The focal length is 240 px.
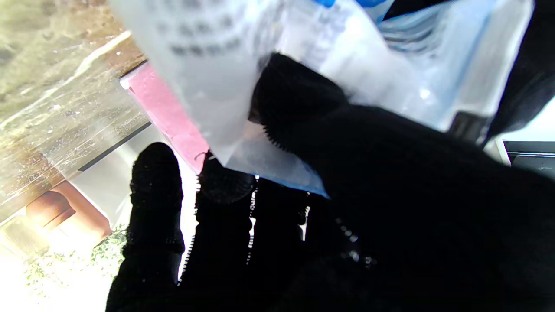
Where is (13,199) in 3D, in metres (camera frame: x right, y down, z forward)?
(-0.331, 0.058, 0.299)

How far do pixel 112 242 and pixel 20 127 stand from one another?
0.545 m

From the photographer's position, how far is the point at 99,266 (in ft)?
1.853

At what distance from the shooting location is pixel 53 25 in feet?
0.272

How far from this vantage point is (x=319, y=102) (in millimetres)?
62

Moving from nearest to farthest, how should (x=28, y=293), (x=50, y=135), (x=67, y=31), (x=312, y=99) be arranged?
(x=312, y=99)
(x=67, y=31)
(x=50, y=135)
(x=28, y=293)

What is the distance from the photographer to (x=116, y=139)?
1.408ft

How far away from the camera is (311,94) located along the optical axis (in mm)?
62

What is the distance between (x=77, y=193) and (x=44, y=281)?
212 millimetres

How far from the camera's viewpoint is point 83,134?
236 mm

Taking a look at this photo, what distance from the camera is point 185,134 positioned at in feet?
0.613

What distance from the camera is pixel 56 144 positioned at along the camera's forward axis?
211 mm

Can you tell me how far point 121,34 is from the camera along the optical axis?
0.385 ft

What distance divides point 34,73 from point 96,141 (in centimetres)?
26.3

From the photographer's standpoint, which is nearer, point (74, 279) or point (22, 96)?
point (22, 96)

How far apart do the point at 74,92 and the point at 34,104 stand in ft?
0.073

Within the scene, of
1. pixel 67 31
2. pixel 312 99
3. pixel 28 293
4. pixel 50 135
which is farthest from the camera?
pixel 28 293

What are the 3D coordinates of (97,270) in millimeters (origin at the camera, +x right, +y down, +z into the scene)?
(-413, 277, 563)

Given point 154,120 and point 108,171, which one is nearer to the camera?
point 154,120

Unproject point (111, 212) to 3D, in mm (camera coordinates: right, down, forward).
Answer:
(-375, 138, 560)

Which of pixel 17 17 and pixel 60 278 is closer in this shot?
pixel 17 17

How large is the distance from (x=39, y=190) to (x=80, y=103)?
34.1 cm

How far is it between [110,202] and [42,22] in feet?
1.922
